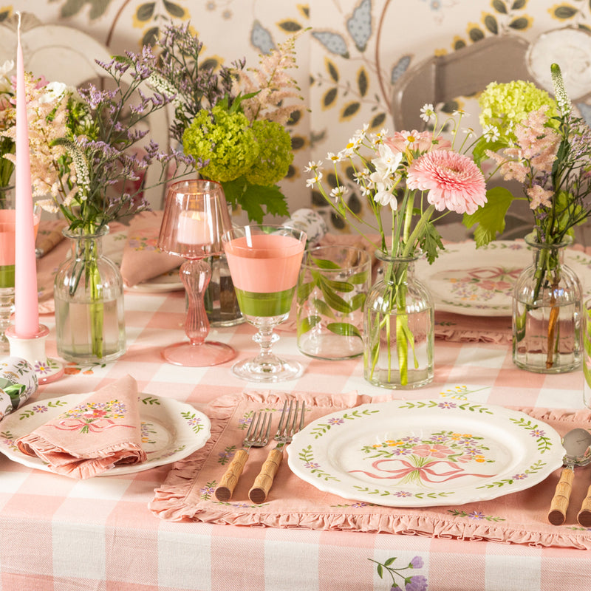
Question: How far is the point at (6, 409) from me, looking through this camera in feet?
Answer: 4.1 ft

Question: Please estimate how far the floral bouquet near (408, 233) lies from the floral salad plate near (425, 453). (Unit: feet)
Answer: 0.8 ft

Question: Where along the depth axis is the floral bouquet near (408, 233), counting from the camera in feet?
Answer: 4.4 ft

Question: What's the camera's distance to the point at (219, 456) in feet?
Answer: 4.0 ft

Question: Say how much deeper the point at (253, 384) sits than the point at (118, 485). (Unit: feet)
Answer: 0.7 ft

